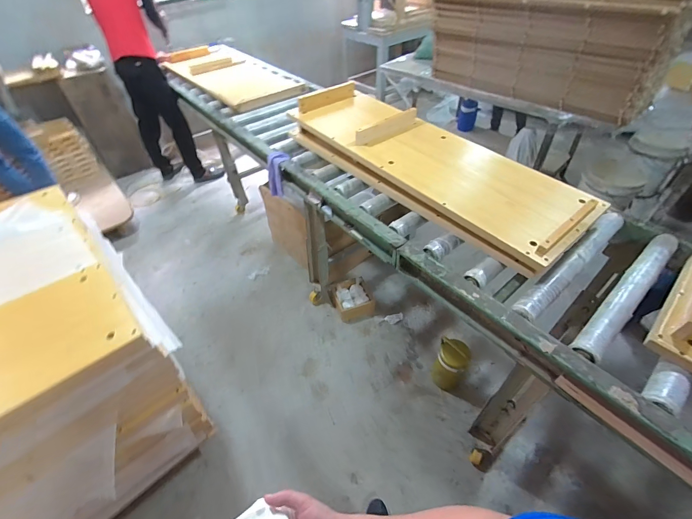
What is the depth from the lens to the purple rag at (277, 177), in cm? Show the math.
Opposite edges: (280, 151), (272, 195)
Real size across the view ≈ 20.0 cm
Size in the image = √((280 - 272)² + (195 - 151)²) = 45 px
Focal length ≈ 330 px
Distance from the camera = focal length · real size / size in the image = 330 · 20.0 / 45 = 146.7 cm
